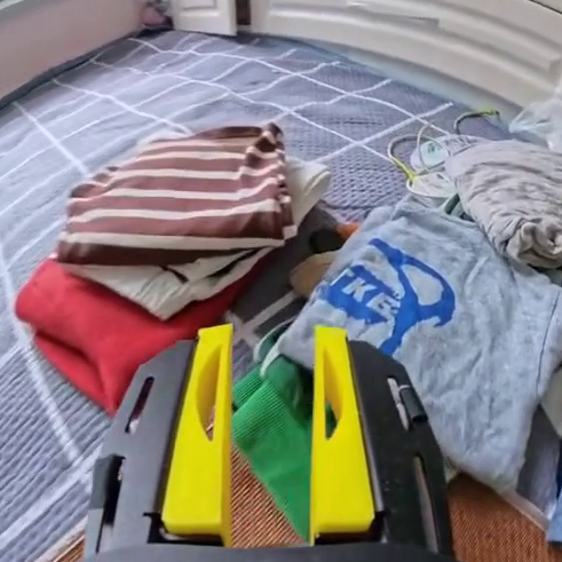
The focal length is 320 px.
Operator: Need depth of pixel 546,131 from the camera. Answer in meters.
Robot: 0.438 m
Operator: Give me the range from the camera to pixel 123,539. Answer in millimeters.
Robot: 47 mm
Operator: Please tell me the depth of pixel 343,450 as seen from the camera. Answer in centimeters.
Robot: 6.8 cm
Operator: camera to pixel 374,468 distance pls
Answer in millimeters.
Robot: 63 mm
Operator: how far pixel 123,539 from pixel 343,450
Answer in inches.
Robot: 2.1 in
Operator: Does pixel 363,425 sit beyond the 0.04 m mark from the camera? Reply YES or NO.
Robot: YES
